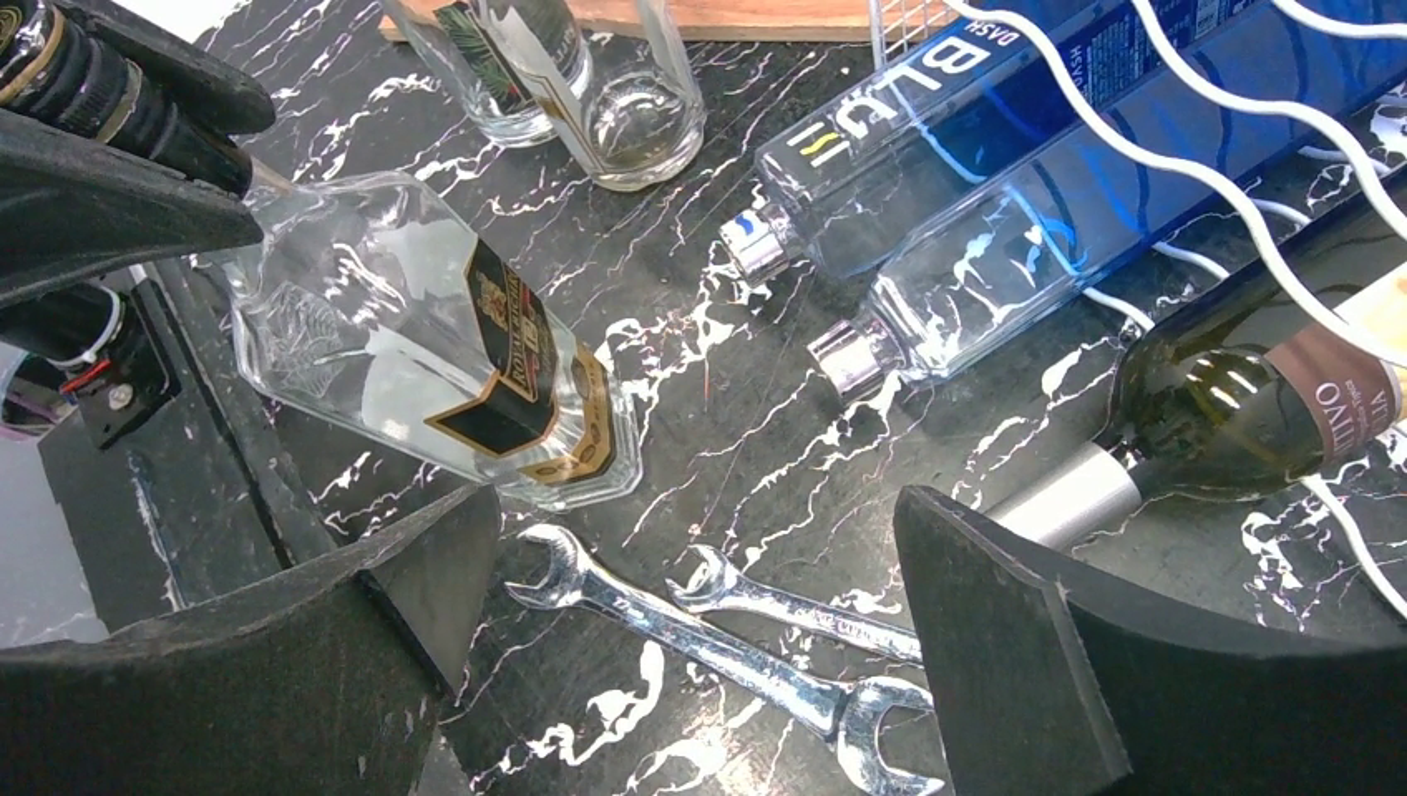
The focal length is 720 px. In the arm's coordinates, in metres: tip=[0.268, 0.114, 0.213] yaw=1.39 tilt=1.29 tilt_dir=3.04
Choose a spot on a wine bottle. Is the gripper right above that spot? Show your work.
Wine bottle: at (1248, 402)
Going straight down, the gripper lands at: (814, 615)
Gap right in the picture ≈ 0.163 m
Gap up in the picture ≈ 0.054 m
Picture right, in the arm's axes = (cos(yaw), sin(yaw)) = (cos(1.39), sin(1.39)) = (0.180, 0.984)
Picture up, in the arm's axes = (-sin(yaw), cos(yaw)) = (-0.984, 0.180)
Move = gap right × picture right + gap up × picture up = 0.163 × (0.180, 0.984) + 0.054 × (-0.984, 0.180) = (-0.024, 0.170) m
New position = tip + move = (0.268, 0.114) + (-0.024, 0.170) = (0.244, 0.284) m
Length of the move = √((-0.024)² + 0.170²) = 0.172 m
Lined up (within 0.02 m)? 0.172 ≥ 0.02, so no
